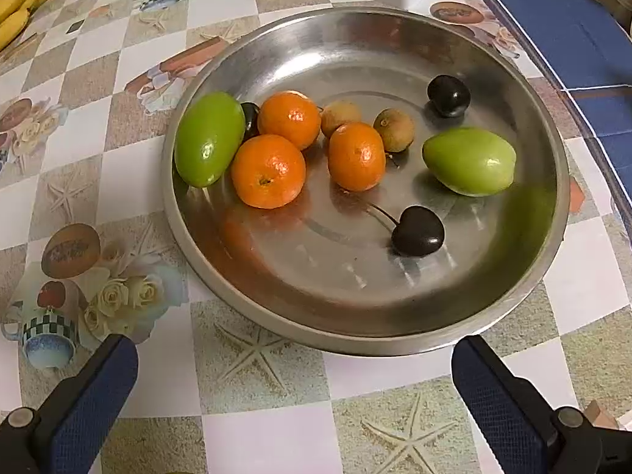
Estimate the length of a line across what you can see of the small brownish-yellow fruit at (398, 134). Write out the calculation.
Physical size ≈ 2.5 cm
Endpoints: (385, 109), (406, 149)
Apparent size = √((406 - 385)² + (149 - 109)²) = 45 px
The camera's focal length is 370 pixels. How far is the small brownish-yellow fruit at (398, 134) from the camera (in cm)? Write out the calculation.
Distance = focal length × physical size / apparent size = 370 × 2.5 / 45 = 20.6 cm
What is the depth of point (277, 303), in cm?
16.9
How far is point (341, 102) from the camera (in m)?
0.21
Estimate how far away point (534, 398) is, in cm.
6.7
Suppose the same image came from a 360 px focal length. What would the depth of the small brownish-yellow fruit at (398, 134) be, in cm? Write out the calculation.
Distance = focal length × physical size / apparent size = 360 × 2.5 / 45 = 20.0 cm
